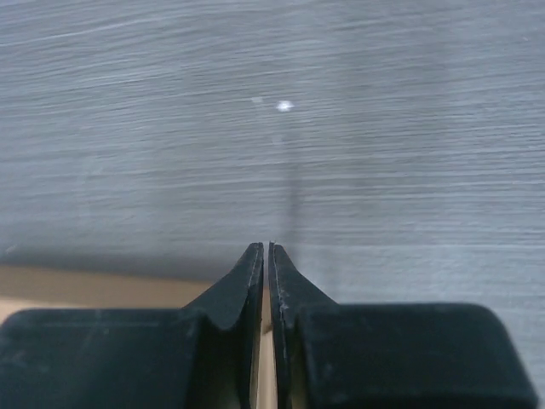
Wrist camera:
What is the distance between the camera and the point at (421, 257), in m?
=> roughly 0.215 m
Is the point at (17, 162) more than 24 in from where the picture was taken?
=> no
